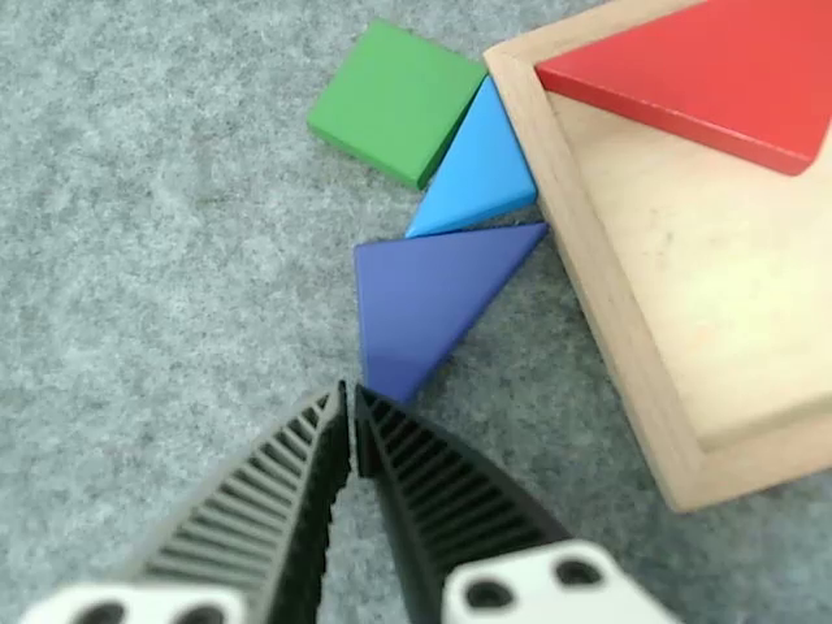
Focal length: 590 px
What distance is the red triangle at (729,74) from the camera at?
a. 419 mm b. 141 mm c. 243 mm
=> b
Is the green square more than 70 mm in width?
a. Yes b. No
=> b
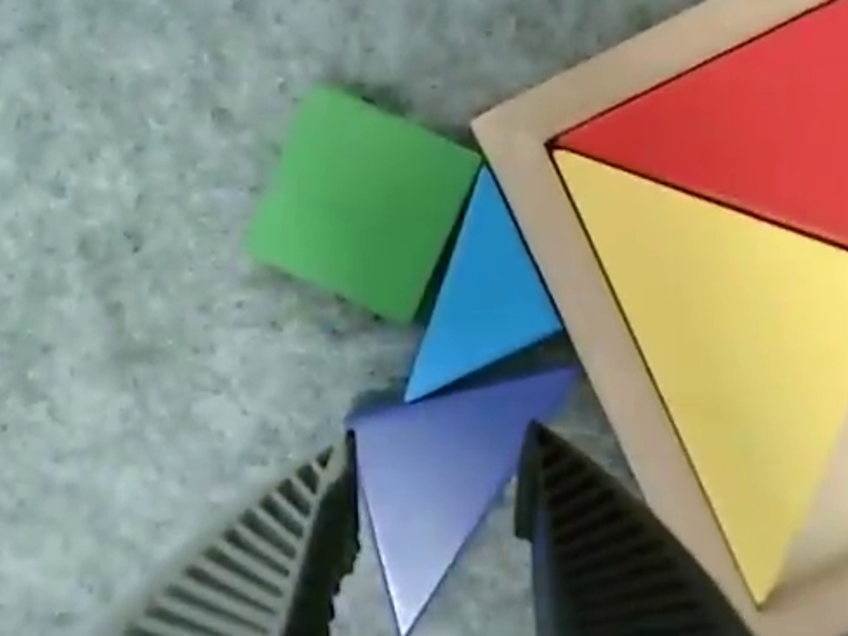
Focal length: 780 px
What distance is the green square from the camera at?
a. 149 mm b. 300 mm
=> a
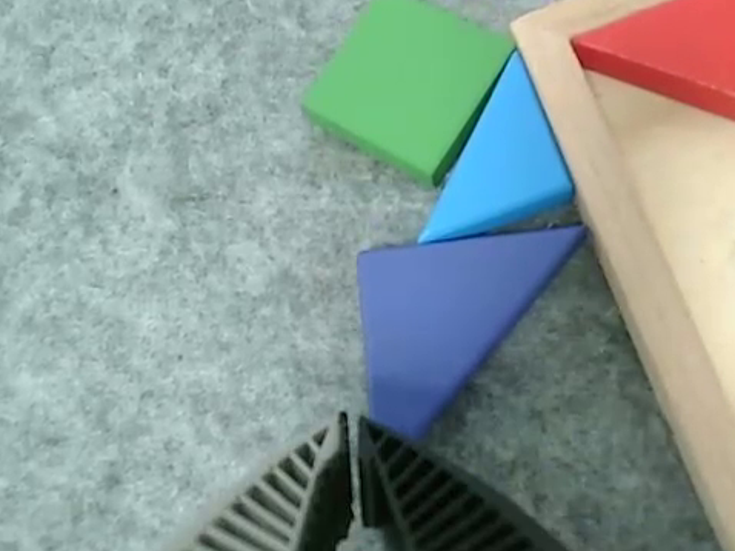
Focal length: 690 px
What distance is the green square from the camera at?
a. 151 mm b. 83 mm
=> a
